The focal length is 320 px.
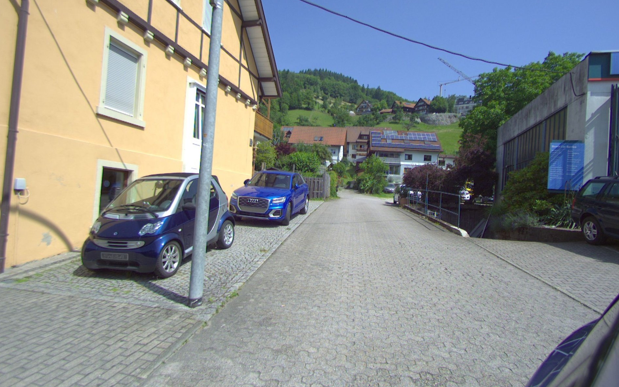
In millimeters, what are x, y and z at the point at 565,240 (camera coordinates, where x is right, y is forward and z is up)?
(6859, 8826, -1201)

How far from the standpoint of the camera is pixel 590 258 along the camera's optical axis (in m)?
6.20

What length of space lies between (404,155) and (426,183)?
51.6 meters

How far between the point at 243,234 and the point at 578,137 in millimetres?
11016

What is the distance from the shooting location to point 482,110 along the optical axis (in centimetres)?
4360

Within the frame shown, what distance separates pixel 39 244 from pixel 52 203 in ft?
2.37

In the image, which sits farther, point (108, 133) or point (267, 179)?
point (267, 179)

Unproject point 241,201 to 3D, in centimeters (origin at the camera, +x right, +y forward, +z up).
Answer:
(-194, 911, -21)

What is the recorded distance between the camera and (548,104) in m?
13.0

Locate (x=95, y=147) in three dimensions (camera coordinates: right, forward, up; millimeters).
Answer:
(-4449, 6638, 909)

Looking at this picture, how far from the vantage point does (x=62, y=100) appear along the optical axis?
235 inches

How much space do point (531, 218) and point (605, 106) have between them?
3.89 meters

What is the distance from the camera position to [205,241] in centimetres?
592

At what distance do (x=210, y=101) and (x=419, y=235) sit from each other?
21.4ft

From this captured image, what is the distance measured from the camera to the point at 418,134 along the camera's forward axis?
72785 mm

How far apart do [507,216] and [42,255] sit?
491 inches

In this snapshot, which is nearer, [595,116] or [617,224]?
[617,224]

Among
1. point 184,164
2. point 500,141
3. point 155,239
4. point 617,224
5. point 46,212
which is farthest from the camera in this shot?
point 500,141

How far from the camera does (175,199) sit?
204 inches

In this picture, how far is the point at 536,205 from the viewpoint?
10.6 m

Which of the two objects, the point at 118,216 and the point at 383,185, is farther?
the point at 383,185

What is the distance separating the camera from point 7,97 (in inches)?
202

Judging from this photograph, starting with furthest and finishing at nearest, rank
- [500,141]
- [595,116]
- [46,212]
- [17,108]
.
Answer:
[500,141] → [595,116] → [46,212] → [17,108]
